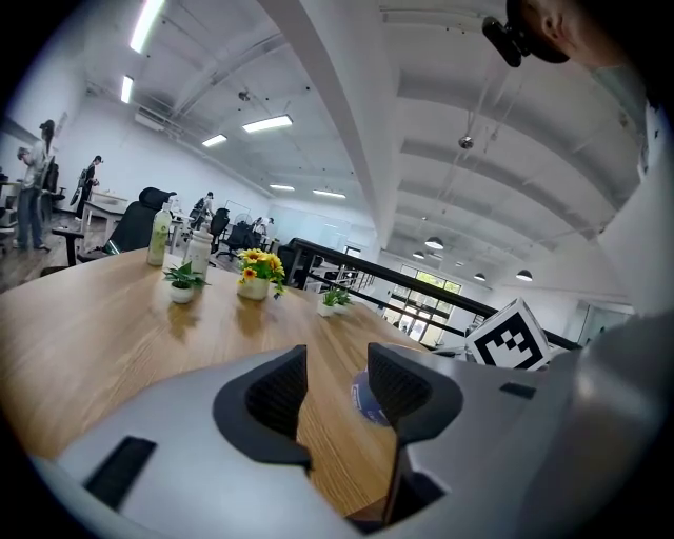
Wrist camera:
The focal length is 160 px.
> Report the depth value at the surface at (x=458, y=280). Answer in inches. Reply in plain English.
From where the picture was taken, the surface at (x=458, y=280) is about 209.8in away.
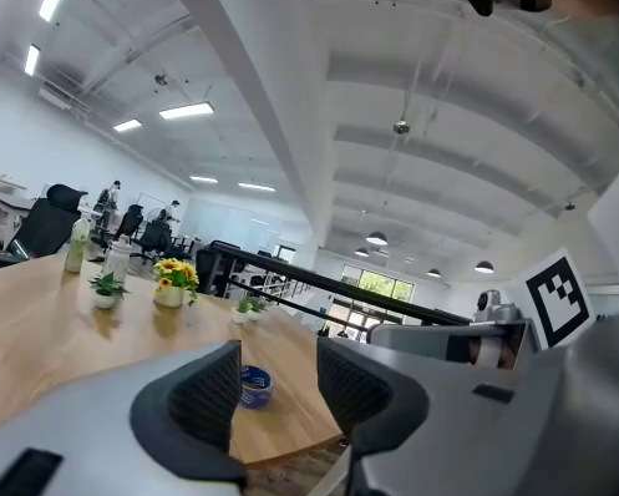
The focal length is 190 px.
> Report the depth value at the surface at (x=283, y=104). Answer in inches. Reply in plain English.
From where the picture was taken, the surface at (x=283, y=104) is about 55.8in away.
